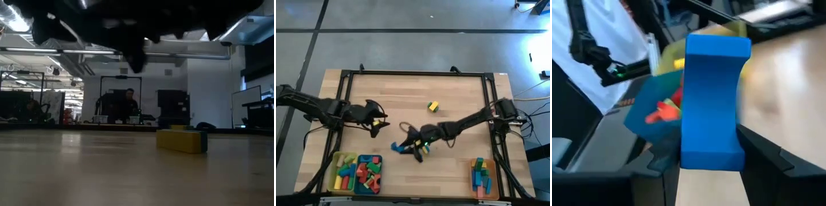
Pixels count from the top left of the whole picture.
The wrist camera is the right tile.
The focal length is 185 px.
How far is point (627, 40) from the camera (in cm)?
267.9
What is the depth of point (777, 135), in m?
0.244
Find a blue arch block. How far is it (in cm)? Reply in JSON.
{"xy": [713, 98], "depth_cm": 9.3}
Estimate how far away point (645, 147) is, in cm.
34.1
